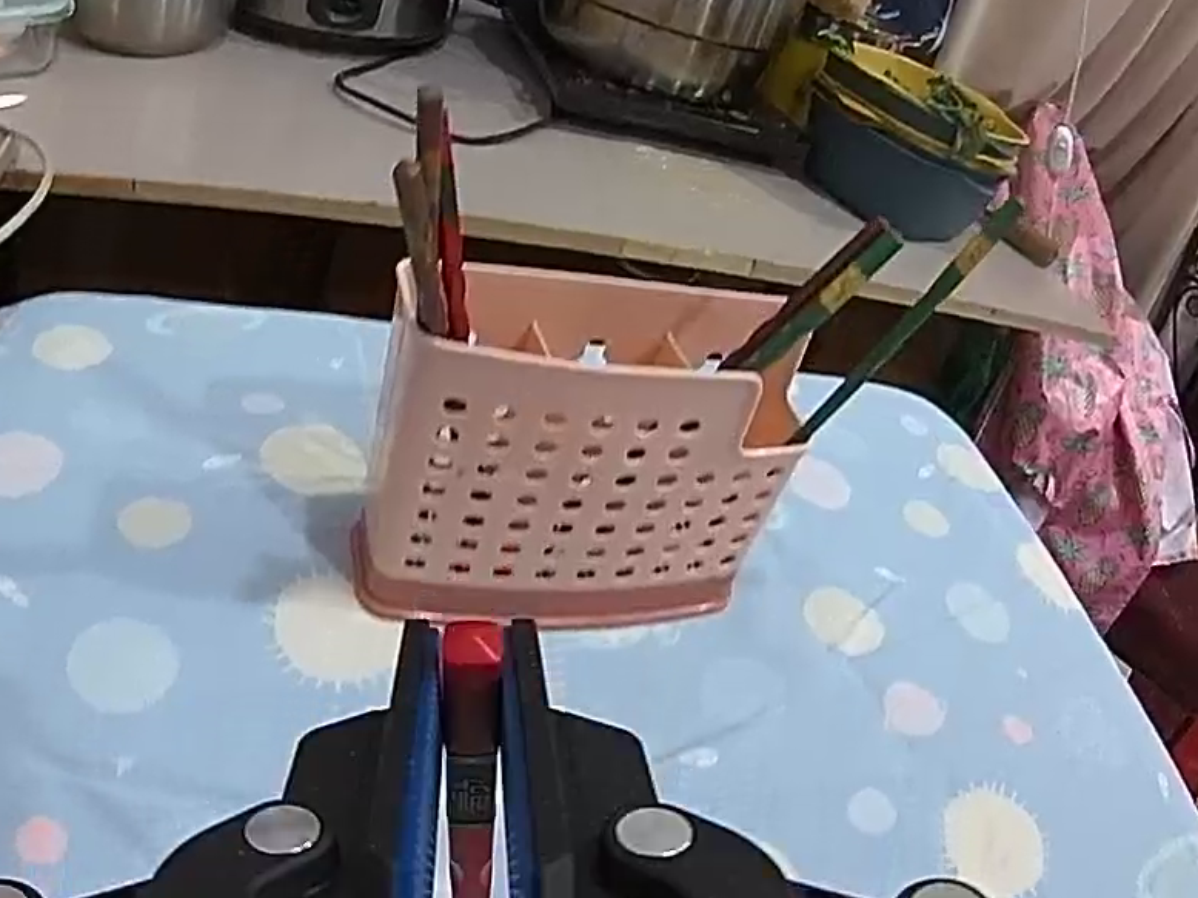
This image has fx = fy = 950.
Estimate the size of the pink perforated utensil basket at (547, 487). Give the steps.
Physical size: about 15.8 cm
Edge pixels: (564, 625), (599, 278)
Size in pixels = sqrt((599 - 564)^2 + (625 - 278)^2) = 349 px
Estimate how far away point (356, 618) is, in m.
0.405
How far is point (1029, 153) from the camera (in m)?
1.077
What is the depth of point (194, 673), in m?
0.362
